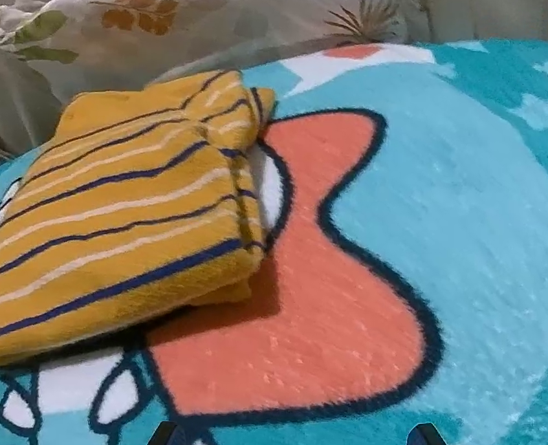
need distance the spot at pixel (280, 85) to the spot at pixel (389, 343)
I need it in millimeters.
291 millimeters
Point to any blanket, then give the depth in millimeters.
(529, 266), 188 millimeters
